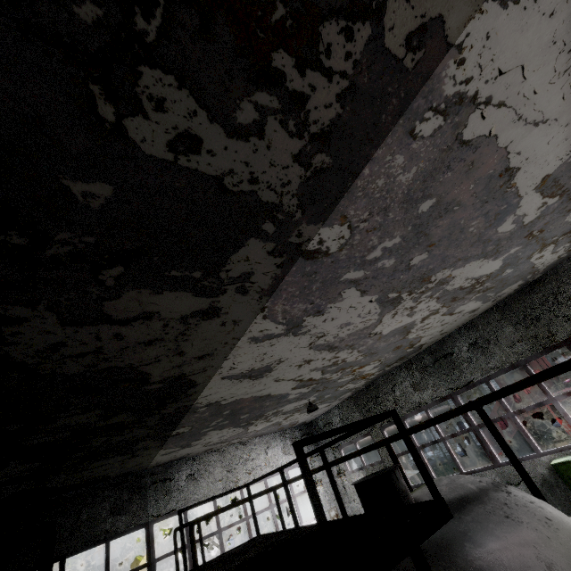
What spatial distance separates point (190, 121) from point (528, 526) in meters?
5.49

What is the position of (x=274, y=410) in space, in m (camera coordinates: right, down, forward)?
(-0.45, 5.02, 11.43)

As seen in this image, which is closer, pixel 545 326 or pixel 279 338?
pixel 279 338

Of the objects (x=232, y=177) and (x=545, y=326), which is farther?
(x=545, y=326)

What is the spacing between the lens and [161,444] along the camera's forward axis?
9.69 m

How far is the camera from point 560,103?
3314mm

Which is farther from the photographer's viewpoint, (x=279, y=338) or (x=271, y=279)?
(x=279, y=338)

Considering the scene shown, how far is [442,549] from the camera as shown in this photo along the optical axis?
2967 millimetres

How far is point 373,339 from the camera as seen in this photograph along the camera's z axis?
27.0 feet

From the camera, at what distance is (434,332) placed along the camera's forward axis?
995 cm

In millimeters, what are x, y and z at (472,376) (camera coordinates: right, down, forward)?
(6670, 3231, 10188)

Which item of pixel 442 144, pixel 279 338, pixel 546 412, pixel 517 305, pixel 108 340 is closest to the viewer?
pixel 442 144

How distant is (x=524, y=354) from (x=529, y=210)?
6120mm

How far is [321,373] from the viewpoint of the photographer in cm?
930

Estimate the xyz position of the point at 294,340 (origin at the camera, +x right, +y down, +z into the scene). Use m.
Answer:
(0.21, 1.21, 6.32)

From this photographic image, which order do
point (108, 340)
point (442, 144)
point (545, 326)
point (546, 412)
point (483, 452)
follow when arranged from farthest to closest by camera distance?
point (483, 452)
point (546, 412)
point (545, 326)
point (108, 340)
point (442, 144)

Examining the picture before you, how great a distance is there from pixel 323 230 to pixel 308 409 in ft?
32.1

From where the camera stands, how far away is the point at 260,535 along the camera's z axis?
450 cm

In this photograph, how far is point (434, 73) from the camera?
8.28 ft

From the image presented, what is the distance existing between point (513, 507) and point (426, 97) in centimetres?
491

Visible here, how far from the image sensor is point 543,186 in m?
4.65

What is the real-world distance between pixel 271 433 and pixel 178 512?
12470mm

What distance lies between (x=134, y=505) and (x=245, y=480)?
15.8ft
